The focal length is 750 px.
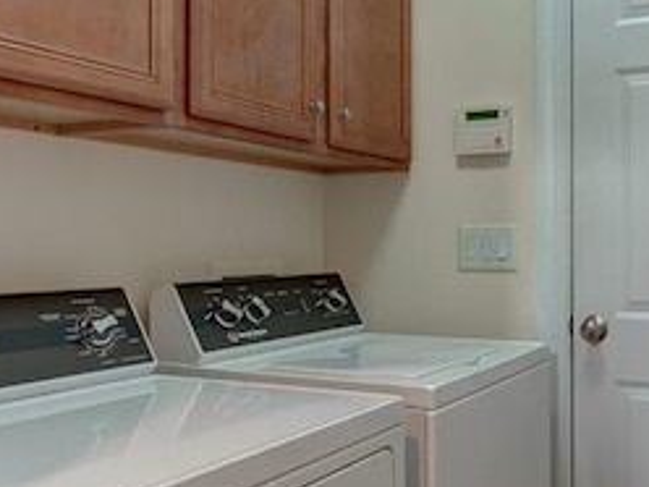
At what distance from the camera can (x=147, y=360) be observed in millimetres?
1670

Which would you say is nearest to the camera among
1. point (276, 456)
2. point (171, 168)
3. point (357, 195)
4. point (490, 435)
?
point (276, 456)

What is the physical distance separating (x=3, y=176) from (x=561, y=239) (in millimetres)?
1331

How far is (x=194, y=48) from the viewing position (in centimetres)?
154

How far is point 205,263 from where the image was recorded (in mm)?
2064

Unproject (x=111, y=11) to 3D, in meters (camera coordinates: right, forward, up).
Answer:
(-0.35, 1.38, 0.40)

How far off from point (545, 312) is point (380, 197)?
0.63 m

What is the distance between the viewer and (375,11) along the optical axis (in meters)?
2.09

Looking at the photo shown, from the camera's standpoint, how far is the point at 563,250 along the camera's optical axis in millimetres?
2001

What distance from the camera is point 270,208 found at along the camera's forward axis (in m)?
2.27

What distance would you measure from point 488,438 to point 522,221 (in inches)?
27.9

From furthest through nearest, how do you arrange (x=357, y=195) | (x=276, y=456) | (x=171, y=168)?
(x=357, y=195) → (x=171, y=168) → (x=276, y=456)

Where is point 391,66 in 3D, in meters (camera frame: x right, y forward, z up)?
(0.20, 2.16, 0.51)

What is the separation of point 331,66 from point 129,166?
535 millimetres

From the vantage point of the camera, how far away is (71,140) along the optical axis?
1.75 metres

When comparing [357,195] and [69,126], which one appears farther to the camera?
[357,195]

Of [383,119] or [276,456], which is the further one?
[383,119]

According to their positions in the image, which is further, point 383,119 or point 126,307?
point 383,119

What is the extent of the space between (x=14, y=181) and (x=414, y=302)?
112cm

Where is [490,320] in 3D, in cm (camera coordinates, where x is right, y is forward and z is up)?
(49, 213, -22)

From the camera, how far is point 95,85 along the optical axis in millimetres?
1366

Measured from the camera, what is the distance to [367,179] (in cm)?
236

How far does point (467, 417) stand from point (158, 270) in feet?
2.81
